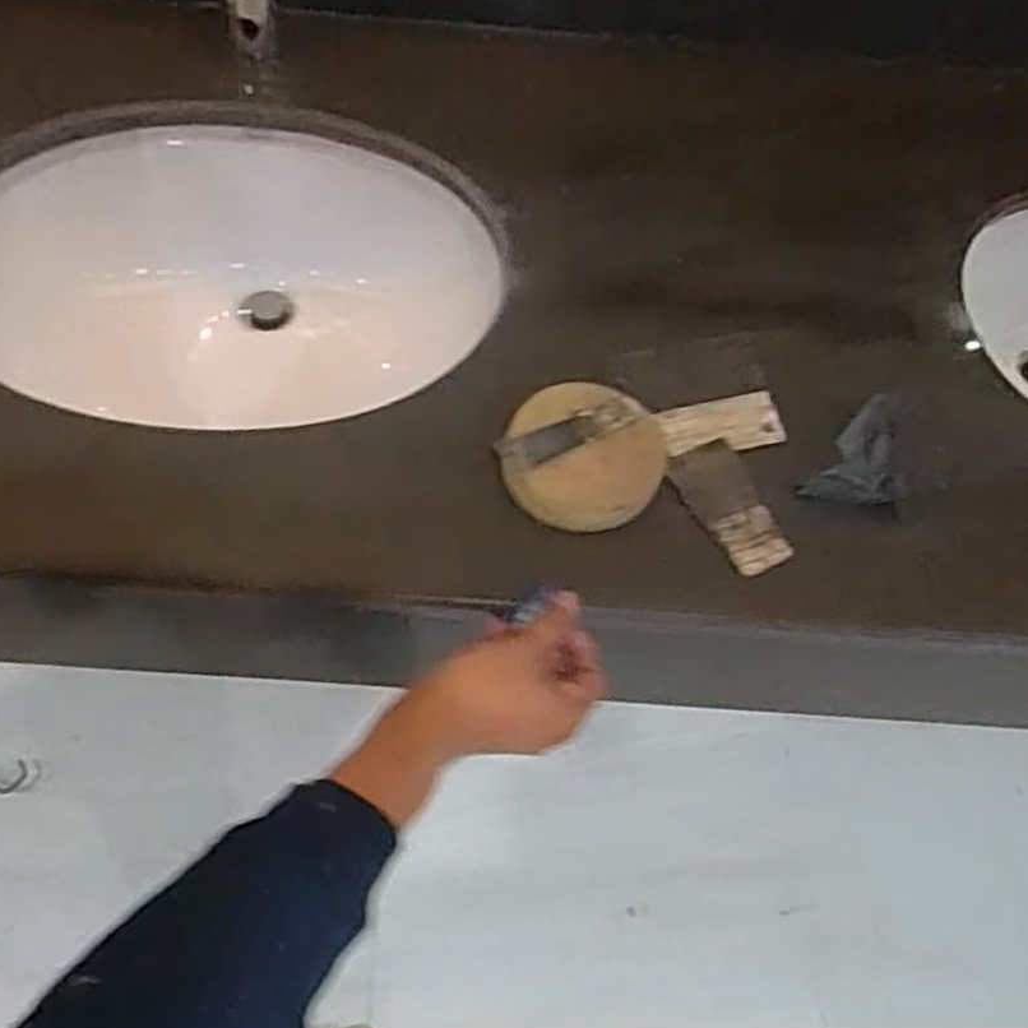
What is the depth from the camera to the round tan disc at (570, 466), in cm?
60.3
